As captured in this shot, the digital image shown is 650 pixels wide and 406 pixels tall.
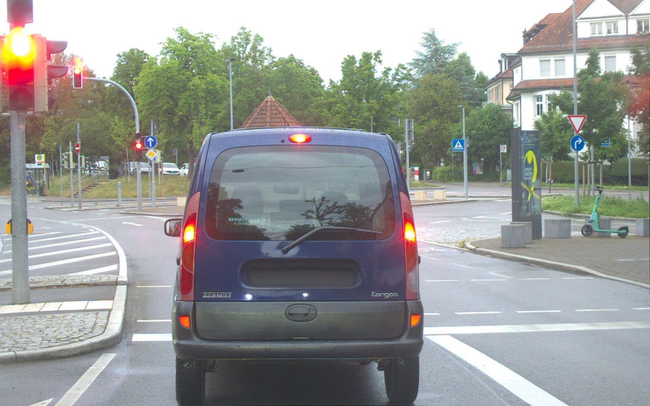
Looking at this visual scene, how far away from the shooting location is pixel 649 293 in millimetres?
14816

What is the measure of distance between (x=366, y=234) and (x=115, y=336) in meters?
3.99

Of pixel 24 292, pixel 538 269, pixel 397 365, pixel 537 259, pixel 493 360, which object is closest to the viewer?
pixel 397 365

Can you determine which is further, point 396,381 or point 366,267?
point 396,381

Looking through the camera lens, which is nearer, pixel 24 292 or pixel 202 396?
pixel 202 396

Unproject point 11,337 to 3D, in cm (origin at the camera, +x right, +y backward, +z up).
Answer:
(-281, -1044, -124)

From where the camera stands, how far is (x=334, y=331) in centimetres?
711

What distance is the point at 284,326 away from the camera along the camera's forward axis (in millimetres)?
7066

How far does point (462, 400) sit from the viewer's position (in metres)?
7.45

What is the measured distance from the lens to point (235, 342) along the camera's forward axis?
7052 millimetres

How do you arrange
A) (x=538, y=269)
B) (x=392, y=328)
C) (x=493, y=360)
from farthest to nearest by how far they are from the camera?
(x=538, y=269) → (x=493, y=360) → (x=392, y=328)

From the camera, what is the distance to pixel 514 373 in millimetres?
9052

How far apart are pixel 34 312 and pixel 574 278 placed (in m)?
8.32

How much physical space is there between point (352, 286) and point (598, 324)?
19.1 ft

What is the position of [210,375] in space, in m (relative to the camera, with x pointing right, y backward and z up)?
(-0.72, -7.41, -1.12)

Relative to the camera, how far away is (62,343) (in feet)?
32.8

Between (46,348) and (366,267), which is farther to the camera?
(46,348)

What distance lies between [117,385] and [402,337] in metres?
2.51

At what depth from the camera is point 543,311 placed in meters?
13.2

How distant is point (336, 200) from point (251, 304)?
2.69 ft

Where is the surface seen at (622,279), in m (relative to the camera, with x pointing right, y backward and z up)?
(4.37, -16.96, -1.17)

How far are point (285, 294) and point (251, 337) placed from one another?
0.33m

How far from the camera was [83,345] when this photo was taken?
389 inches
